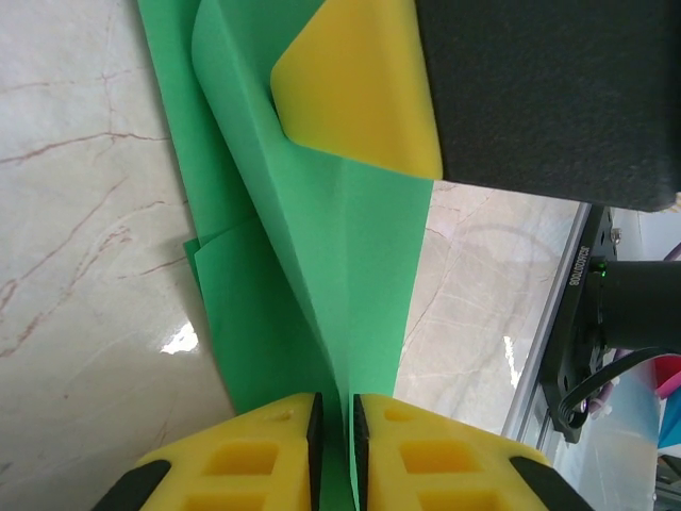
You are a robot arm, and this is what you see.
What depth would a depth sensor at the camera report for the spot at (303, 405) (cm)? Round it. 8
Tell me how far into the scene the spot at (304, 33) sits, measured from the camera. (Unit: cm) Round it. 7
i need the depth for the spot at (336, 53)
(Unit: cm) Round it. 6
